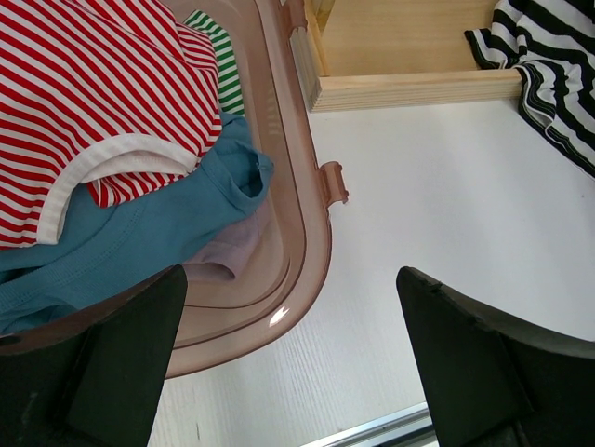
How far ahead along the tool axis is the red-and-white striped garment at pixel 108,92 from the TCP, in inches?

5.8

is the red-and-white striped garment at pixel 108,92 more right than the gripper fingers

No

